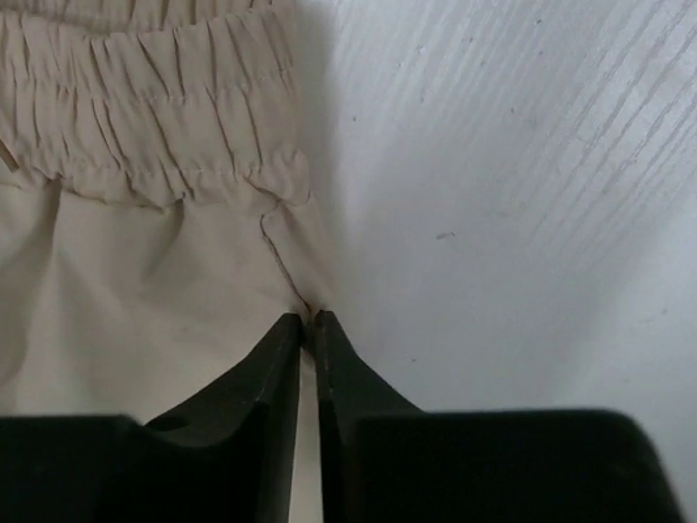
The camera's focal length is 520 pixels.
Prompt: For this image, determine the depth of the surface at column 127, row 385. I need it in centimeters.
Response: Depth: 18.9 cm.

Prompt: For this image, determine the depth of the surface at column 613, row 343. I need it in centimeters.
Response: Depth: 16.1 cm.

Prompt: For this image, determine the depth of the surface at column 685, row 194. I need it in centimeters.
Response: Depth: 13.9 cm.

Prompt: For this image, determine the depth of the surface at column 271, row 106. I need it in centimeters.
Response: Depth: 13.7 cm.

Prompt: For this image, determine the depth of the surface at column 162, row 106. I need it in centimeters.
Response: Depth: 14.0 cm.

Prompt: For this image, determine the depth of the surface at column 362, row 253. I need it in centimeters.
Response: Depth: 16.0 cm.

